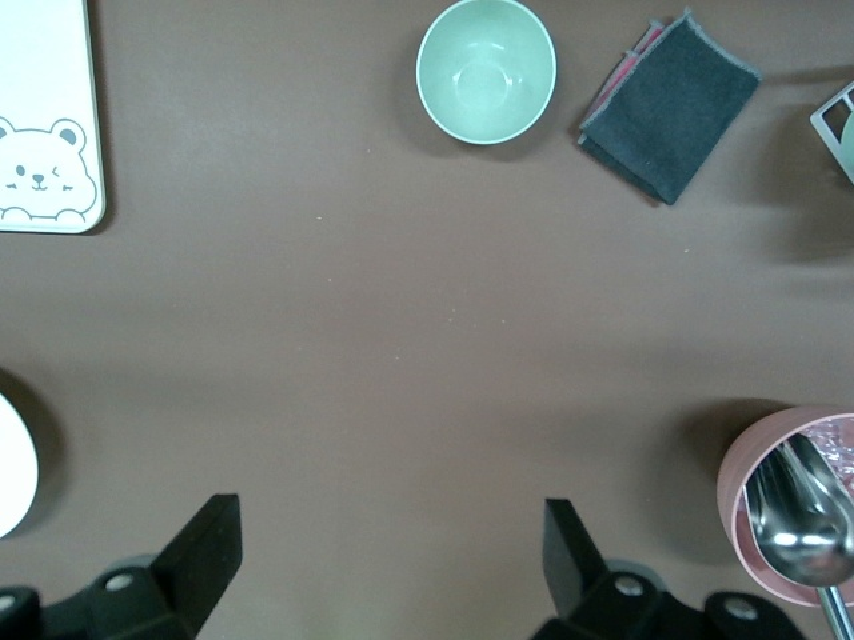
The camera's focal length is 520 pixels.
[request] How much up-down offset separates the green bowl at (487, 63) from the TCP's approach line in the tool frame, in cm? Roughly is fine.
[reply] 26 up
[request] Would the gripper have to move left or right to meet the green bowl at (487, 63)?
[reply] right
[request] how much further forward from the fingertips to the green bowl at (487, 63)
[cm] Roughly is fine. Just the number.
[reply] 35
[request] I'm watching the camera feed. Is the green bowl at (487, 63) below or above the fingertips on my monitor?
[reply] above
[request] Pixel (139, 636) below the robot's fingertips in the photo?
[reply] yes
